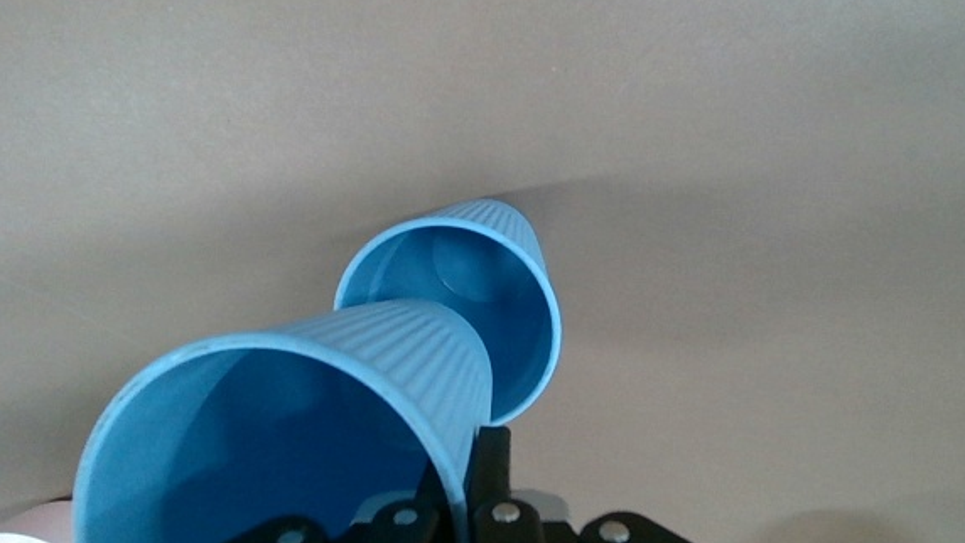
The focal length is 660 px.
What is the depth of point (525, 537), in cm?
10.9
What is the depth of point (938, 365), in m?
0.330
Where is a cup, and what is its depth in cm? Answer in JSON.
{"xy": [318, 415], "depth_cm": 20.5}
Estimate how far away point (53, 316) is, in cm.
37.1
